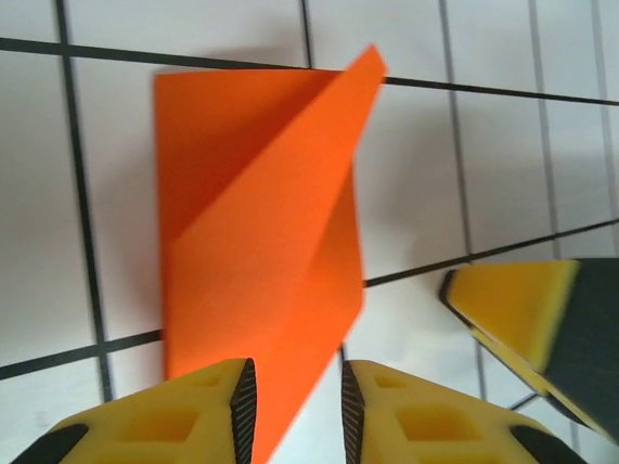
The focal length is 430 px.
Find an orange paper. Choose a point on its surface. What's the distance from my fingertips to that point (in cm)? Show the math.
Where the fingertips would meet: pixel (299, 378), depth ≈ 9.4 cm
Orange paper: pixel (262, 274), depth ≈ 14.5 cm
Forward = object depth − fingertip depth = 14.5 − 9.4 = 5.1 cm
Right of the fingertips ≈ -1.2 cm
Down from the fingertips ≈ -1.7 cm
Distance = √(forward² + right² + down²) = √(5.1² + (-1.2)² + (-1.7)²) = 5.5 cm
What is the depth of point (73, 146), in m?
0.14
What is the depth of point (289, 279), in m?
0.15
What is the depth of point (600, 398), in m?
0.12
